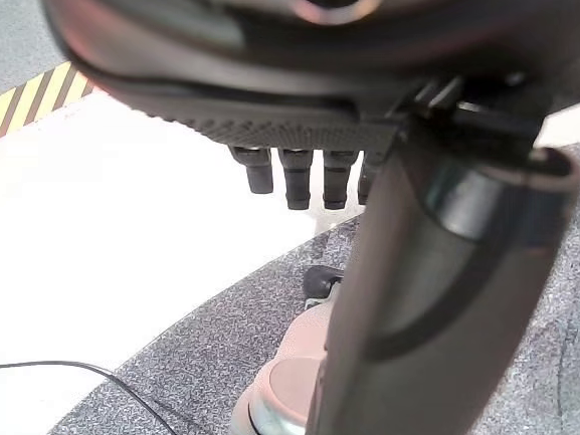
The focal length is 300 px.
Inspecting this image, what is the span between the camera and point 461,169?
0.079 m

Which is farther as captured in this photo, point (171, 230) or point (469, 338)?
point (171, 230)

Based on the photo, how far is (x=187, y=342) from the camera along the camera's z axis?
530 mm

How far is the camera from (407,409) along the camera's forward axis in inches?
4.21

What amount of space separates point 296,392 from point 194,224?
0.421 metres

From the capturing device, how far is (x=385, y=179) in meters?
0.072

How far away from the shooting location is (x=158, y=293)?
0.545 meters

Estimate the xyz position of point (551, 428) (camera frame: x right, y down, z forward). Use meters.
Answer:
(0.424, 0.343, 0.456)

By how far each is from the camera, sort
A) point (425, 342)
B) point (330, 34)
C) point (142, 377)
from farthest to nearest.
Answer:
1. point (142, 377)
2. point (425, 342)
3. point (330, 34)

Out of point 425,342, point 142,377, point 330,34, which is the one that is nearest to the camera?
point 330,34

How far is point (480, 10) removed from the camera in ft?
0.167

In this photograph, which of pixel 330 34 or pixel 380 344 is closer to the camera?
pixel 330 34

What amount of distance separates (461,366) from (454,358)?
0.40 inches

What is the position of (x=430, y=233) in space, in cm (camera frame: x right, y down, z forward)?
(3.3, 0.4, 6.9)

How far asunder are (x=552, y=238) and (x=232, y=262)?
495mm

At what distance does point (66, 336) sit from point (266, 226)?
1.306ft

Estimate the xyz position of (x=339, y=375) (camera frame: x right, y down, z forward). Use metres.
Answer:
(0.020, 0.063, 0.120)

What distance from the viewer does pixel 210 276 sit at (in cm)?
53.9

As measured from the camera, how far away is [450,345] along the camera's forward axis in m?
0.078

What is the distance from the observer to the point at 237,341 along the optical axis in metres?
0.522

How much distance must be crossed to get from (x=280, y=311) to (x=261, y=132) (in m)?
0.476

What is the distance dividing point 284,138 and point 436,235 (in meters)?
0.046

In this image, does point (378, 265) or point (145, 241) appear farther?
point (145, 241)
